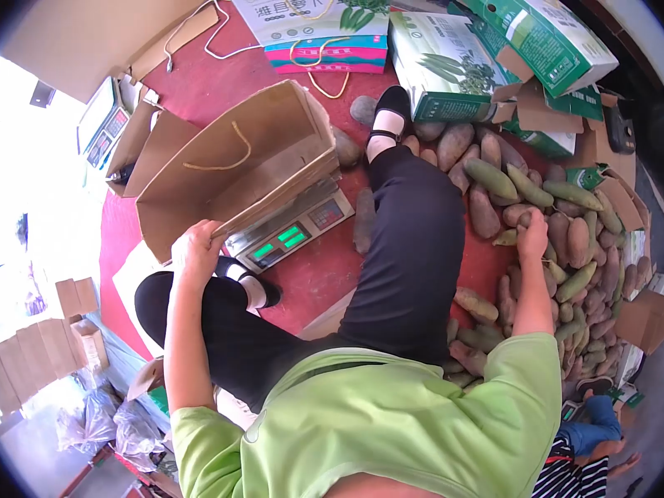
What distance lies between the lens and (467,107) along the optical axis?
477 mm

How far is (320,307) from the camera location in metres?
0.749

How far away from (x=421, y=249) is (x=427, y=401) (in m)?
0.179

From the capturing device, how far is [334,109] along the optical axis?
0.663 metres

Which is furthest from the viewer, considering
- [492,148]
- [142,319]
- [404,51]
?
[492,148]

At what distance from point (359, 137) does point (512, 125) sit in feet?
1.524

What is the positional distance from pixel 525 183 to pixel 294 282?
731mm

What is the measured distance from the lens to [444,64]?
436 millimetres

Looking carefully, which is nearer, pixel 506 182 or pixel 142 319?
pixel 142 319

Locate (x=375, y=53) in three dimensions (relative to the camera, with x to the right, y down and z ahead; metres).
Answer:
(0.111, -0.512, 0.514)

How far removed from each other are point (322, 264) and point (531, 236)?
0.542m

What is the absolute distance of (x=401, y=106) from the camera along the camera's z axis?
1.823 feet

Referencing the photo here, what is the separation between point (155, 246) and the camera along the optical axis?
375mm

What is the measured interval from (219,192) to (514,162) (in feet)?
2.675

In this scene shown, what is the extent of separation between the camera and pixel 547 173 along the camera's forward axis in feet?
1.927

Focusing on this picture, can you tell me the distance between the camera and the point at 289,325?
0.771 meters

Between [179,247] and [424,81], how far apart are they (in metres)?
0.570

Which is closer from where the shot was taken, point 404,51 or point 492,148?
point 404,51

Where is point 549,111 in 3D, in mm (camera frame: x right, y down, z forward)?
(618, -395, 443)

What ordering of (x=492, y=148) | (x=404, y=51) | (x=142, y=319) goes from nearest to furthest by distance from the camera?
(x=142, y=319) < (x=404, y=51) < (x=492, y=148)

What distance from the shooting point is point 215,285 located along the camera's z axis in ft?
1.764

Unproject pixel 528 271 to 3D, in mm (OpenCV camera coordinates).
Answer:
(368, 44, 372)
